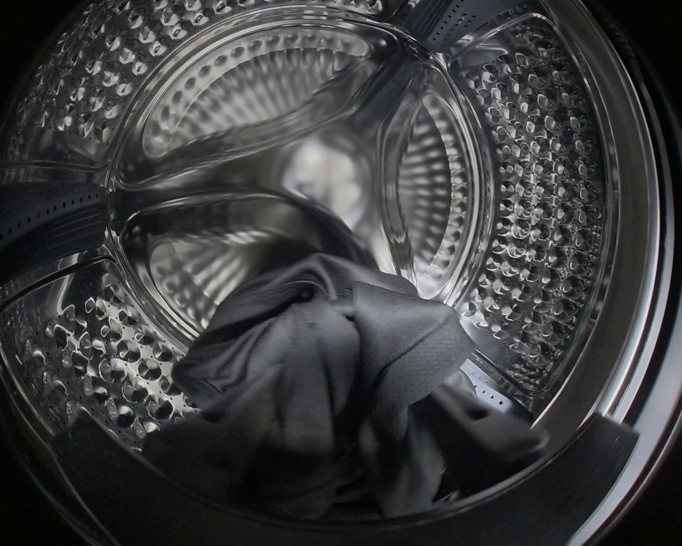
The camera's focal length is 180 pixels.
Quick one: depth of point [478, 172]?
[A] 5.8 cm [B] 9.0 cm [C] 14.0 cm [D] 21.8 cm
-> [D] 21.8 cm
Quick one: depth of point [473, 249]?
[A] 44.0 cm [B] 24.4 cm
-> [B] 24.4 cm
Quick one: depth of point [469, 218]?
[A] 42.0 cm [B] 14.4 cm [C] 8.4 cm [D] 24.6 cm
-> [D] 24.6 cm
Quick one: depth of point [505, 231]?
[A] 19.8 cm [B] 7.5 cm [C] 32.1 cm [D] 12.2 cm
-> [A] 19.8 cm
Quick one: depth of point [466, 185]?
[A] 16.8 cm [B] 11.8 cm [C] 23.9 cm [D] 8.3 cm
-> [C] 23.9 cm
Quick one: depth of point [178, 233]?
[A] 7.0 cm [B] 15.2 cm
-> [B] 15.2 cm
